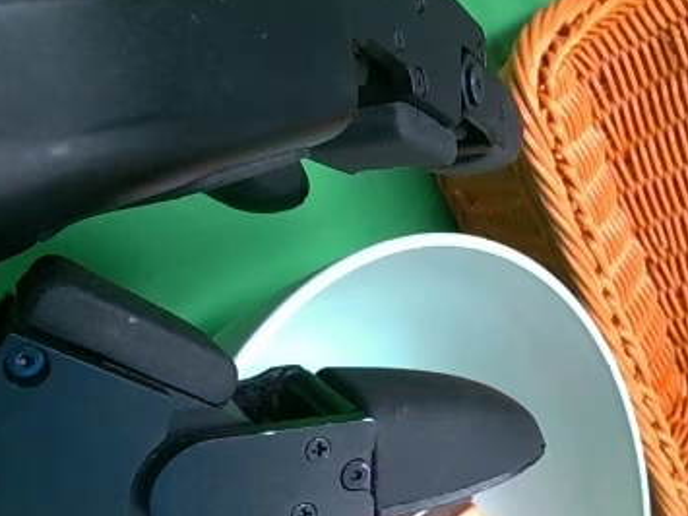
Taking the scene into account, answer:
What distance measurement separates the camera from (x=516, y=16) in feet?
1.29

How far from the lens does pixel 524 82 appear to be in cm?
26.2

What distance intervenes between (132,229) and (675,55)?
0.959 ft

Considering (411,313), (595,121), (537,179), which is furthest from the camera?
(595,121)

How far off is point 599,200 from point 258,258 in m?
0.22

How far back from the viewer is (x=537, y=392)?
27.0cm

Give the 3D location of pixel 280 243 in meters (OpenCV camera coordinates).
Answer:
(-0.024, -0.005, 0.292)

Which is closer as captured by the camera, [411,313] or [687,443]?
[411,313]

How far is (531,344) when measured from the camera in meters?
0.26

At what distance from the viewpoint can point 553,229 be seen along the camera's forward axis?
269mm

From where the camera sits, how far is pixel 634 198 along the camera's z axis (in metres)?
0.43

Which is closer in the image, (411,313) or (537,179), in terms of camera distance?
(411,313)

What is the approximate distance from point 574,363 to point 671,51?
0.710 ft

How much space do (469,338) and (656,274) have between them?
231 mm

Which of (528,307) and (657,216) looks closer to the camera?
(528,307)

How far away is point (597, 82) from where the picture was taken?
1.353 ft

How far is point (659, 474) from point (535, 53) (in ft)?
0.55

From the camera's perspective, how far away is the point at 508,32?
0.39 metres

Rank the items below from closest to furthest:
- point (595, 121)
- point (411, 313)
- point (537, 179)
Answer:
point (411, 313), point (537, 179), point (595, 121)

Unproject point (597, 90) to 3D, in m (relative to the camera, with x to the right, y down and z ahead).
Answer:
(0.137, -0.090, 0.413)

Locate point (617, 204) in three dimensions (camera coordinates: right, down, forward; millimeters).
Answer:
(155, -30, 429)

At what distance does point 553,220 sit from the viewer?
0.27 m

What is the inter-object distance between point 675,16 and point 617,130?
0.06 m
